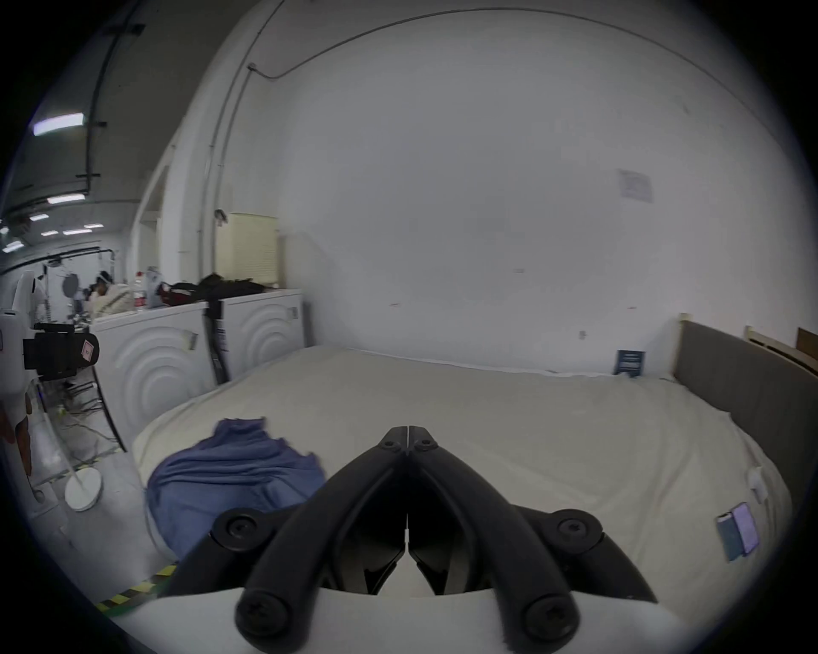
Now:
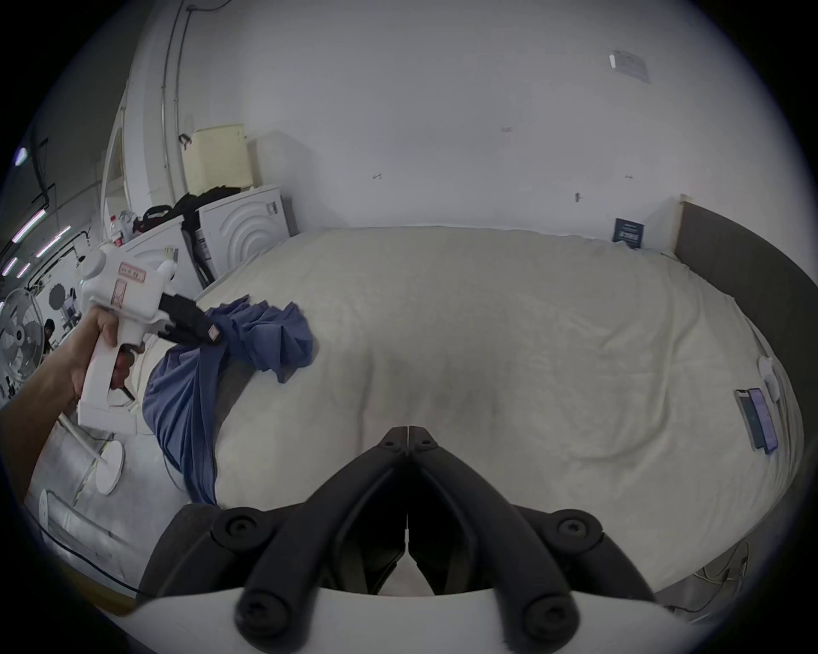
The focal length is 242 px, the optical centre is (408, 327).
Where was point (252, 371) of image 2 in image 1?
hidden
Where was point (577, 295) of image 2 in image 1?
[572, 461]
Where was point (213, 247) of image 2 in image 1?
[231, 340]
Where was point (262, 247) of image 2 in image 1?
[277, 351]
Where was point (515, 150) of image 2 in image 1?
[527, 292]
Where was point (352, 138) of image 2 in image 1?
[377, 262]
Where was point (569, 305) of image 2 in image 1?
[563, 475]
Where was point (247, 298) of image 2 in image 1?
[261, 421]
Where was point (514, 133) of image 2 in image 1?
[528, 274]
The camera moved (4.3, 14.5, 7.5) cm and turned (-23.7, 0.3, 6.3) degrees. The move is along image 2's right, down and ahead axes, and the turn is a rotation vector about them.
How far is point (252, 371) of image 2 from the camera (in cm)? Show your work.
In image 1: hidden, so can't triangulate
Depth by eye ≈ 35.4 cm
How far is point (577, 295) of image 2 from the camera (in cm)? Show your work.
In image 1: (572, 461)
Lens distortion: too large to triangulate
Depth by eye ≈ 44.2 cm
